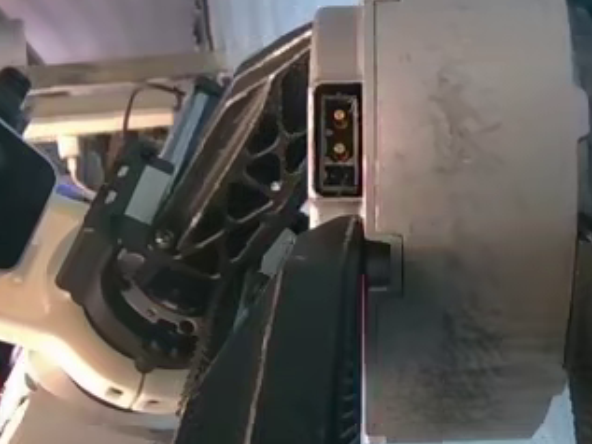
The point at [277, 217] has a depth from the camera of 170 millimetres.
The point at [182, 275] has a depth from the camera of 186 millimetres.
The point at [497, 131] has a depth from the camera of 84 millimetres.
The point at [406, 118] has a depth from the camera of 87 millimetres.
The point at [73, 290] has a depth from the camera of 197 millimetres.
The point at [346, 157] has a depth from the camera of 101 millimetres.
